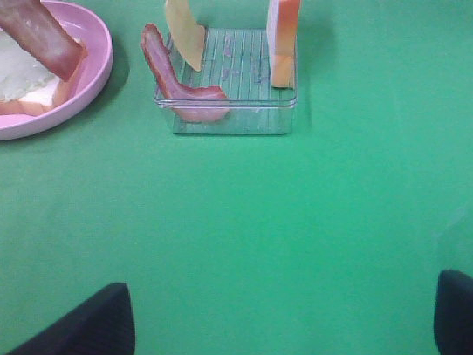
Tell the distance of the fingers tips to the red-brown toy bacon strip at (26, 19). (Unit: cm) Around 43.2 cm to the red-brown toy bacon strip at (26, 19).
